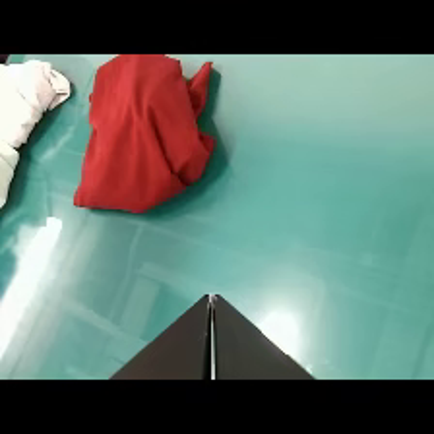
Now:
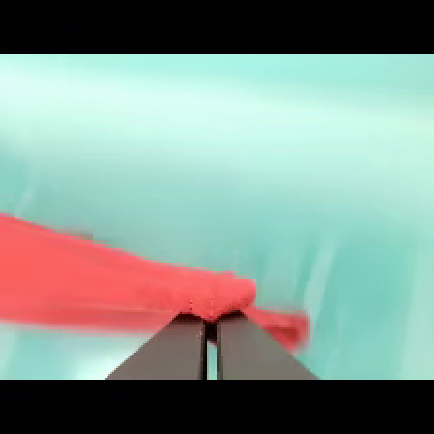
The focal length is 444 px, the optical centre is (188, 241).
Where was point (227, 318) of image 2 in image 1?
on the gripper
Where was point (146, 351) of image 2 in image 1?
on the gripper
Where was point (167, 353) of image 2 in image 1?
on the gripper
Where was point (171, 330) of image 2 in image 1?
on the gripper
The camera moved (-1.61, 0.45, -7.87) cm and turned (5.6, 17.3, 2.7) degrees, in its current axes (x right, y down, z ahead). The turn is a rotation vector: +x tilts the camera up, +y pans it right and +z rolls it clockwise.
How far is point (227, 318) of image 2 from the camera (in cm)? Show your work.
In image 1: it moves with the camera, so can't triangulate
Depth by eye ≈ 14.3 cm
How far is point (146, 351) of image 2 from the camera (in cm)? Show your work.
In image 1: it moves with the camera, so can't triangulate
Depth by eye ≈ 11.8 cm
